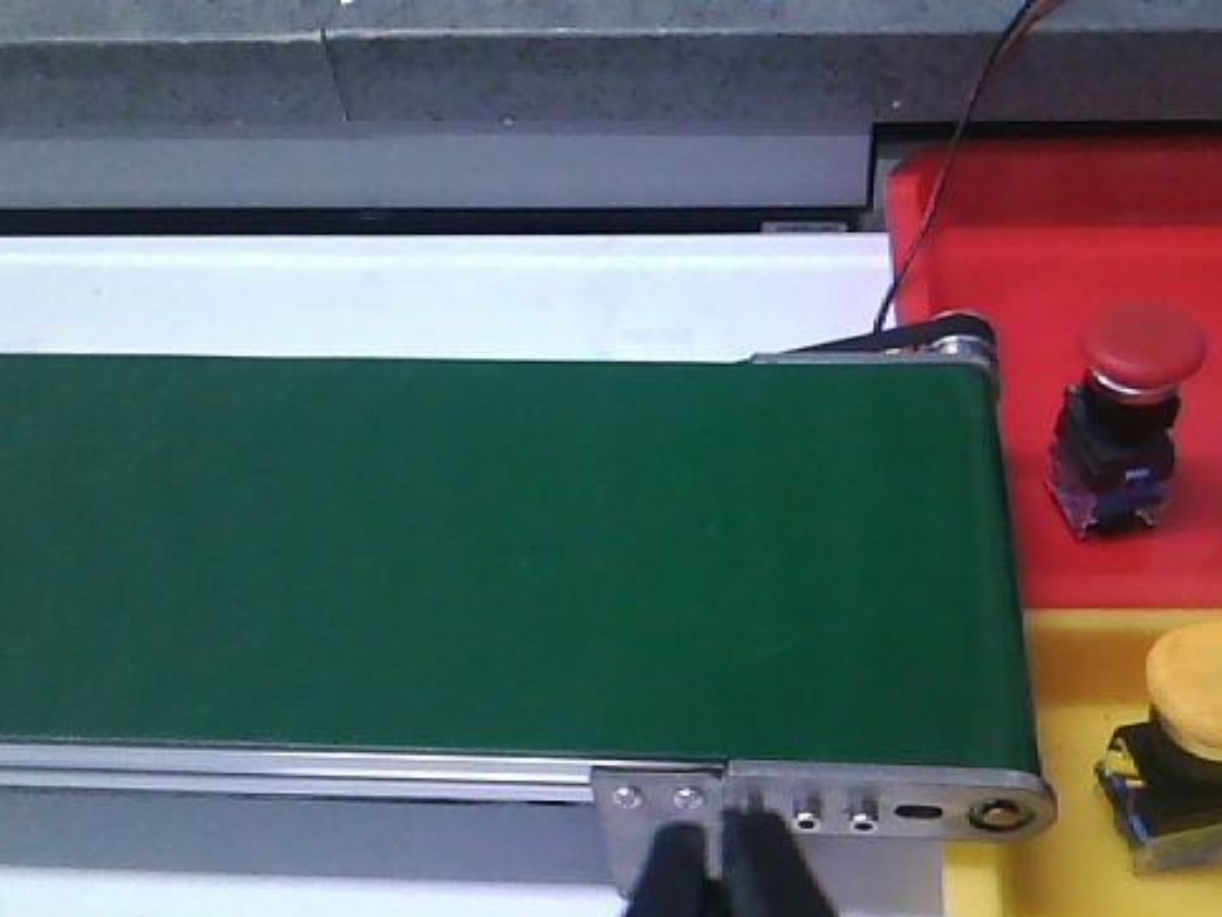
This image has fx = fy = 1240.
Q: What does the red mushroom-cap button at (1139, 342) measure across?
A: 1.4 inches
